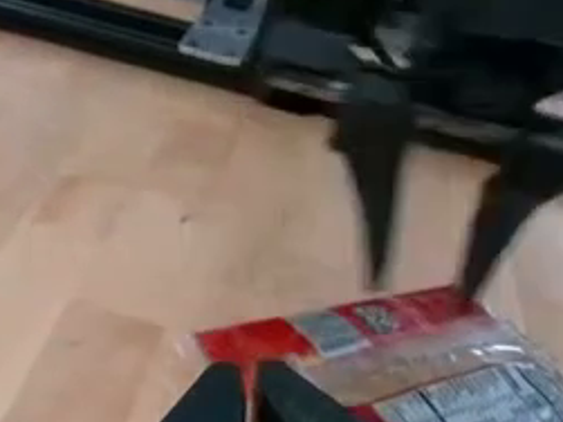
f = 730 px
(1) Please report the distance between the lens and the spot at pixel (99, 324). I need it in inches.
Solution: Roughly 13.0 inches
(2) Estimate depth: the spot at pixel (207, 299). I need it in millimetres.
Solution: Roughly 367 millimetres
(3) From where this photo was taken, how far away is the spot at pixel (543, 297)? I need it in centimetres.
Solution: Roughly 44.6 centimetres
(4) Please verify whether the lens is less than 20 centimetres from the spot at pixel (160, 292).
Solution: No
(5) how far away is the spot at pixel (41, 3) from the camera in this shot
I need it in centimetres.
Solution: Roughly 60.6 centimetres
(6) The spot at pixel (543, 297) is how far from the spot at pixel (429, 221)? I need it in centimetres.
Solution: Roughly 8.4 centimetres
